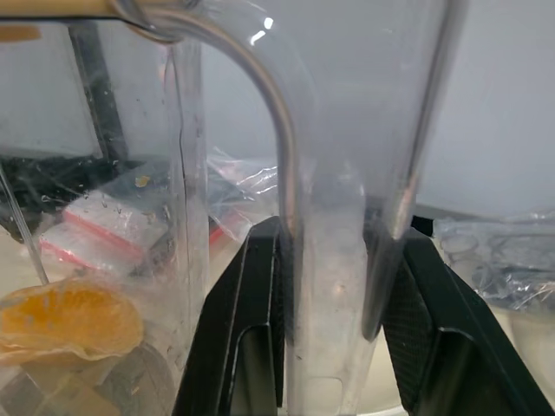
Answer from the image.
Operator: How far does the camera sit from the point at (x=270, y=286)?
Robot: 65 mm
Operator: How far does the camera sit from the point at (x=432, y=275)?
Robot: 67 mm
Operator: How far does the camera sit from the point at (x=238, y=291)?
Robot: 65 mm
